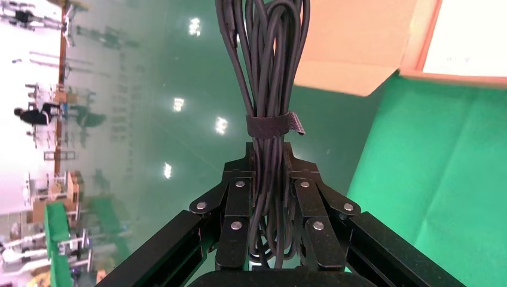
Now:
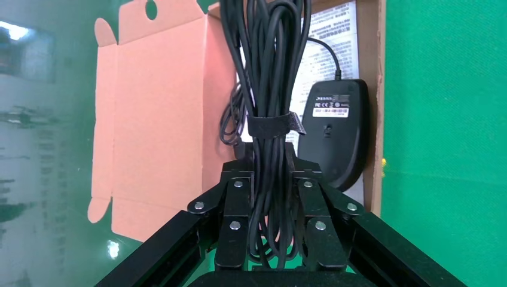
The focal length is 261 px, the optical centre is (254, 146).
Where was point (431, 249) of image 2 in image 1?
out of view
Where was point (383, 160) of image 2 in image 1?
out of view
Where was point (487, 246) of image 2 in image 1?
out of view
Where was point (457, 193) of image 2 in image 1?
out of view
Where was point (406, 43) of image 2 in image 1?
out of view
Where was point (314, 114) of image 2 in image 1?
out of view
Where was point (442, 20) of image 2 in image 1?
out of view
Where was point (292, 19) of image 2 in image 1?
moved
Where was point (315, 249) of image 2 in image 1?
on the gripper
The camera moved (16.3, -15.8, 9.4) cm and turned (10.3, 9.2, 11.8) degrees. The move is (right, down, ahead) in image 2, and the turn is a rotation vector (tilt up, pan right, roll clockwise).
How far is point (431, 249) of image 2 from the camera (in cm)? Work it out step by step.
Match in image 1: out of view, so can't triangulate
Depth by eye ≈ 19.8 cm
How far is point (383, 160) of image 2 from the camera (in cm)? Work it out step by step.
Match in image 1: out of view, so can't triangulate
Depth by eye ≈ 21.5 cm
